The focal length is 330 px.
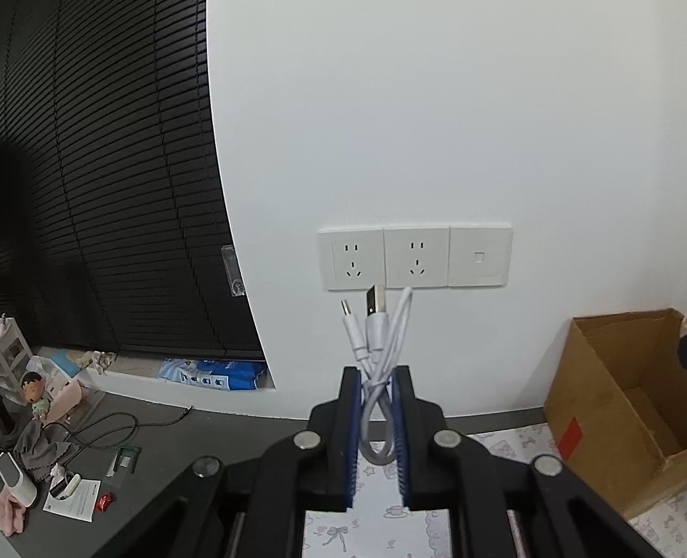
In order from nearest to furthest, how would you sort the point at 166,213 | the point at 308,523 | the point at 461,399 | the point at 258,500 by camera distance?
the point at 258,500 → the point at 308,523 → the point at 166,213 → the point at 461,399

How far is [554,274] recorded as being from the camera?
1.324 feet

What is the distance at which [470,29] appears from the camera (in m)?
0.28

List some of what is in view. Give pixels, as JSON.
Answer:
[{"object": "looped white USB cable", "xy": [379, 349]}]

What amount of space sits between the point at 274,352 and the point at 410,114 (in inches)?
15.99

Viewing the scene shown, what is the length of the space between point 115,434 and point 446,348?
740 mm

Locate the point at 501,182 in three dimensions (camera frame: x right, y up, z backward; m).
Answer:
(0.192, 0.122, -0.360)

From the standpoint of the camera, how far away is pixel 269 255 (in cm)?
44.5

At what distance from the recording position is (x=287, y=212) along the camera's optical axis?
0.41 m

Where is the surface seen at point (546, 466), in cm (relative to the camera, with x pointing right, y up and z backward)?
(4.5, -4.2, -5.5)

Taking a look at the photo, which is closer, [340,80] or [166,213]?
[340,80]

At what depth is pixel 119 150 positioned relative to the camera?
43.1cm

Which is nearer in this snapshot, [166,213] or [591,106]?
[591,106]

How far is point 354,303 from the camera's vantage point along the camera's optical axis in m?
0.46

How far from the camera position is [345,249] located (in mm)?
423

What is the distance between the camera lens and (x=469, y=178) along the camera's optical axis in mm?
364

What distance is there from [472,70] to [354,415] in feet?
1.24

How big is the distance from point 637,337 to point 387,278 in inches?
19.45
